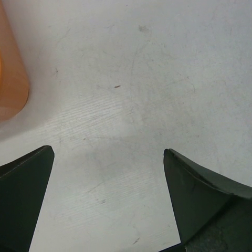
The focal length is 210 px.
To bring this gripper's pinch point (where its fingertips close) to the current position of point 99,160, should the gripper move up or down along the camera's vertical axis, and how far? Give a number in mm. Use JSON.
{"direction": "down", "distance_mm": 50}

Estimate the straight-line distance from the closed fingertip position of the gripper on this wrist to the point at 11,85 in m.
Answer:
0.210

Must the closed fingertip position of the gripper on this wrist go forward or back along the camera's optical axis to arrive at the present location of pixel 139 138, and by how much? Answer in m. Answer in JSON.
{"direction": "forward", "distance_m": 0.272}

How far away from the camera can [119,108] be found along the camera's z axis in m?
0.417

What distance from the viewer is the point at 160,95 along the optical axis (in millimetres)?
426

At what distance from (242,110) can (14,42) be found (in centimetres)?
47.5

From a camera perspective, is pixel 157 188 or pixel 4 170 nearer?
pixel 4 170

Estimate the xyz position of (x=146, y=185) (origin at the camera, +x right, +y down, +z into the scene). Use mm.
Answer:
(42, 121, 421)

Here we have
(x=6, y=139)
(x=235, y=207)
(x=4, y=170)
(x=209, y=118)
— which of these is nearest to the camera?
(x=235, y=207)

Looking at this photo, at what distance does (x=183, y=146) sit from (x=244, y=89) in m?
0.178

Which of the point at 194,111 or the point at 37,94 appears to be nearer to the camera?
the point at 37,94

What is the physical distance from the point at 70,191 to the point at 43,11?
14.38 inches

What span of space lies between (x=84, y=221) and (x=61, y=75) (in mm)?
297

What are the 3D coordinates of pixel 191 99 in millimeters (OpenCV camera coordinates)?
(135, -54, 433)

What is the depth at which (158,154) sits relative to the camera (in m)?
0.424

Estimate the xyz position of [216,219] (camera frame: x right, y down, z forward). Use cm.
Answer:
(3.2, 3.3, 7.4)

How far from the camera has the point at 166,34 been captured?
1.408 ft

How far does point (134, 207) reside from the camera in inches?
16.45

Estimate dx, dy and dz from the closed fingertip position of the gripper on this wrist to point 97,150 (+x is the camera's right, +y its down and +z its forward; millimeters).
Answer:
(-44, 31, 263)

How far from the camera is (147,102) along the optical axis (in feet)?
1.389

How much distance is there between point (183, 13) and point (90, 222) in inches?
18.48

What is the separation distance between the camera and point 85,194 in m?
0.408

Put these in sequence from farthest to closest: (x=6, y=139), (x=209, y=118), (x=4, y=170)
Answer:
(x=209, y=118) → (x=6, y=139) → (x=4, y=170)

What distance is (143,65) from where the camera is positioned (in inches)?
16.67

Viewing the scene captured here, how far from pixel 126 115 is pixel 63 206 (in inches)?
8.71

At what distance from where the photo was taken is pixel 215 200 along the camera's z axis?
0.075 metres

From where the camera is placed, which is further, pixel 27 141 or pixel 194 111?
pixel 194 111
